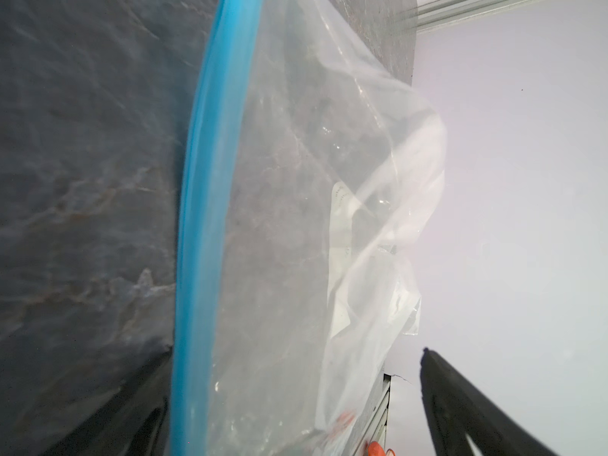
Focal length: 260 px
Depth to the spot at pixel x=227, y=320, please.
11.9 centimetres
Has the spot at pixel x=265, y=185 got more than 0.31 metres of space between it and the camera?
No
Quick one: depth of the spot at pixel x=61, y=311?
6.7 centimetres
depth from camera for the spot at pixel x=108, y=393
7.9 centimetres
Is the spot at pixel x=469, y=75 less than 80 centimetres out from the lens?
Yes
